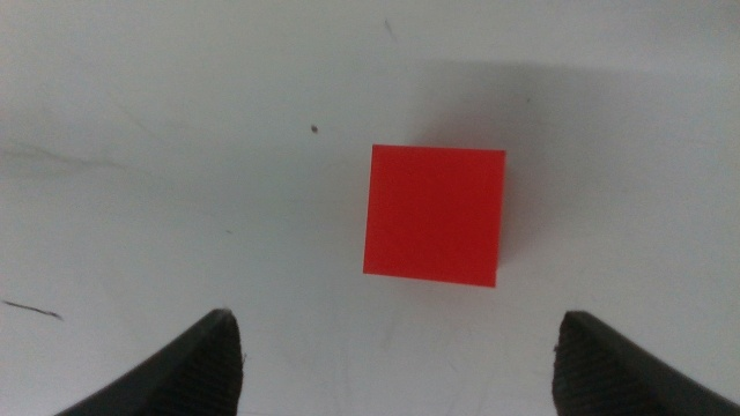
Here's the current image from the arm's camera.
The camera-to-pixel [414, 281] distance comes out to 24.7 cm.
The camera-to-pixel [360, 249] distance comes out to 25.1 cm.
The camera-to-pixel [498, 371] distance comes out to 24.2 cm.
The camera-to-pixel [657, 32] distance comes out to 22.5 cm.
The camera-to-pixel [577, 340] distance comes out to 10.7 cm.
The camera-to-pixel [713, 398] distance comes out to 8.2 cm.
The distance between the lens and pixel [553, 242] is 23.5 cm.
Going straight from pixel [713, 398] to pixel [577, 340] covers 2.8 cm.
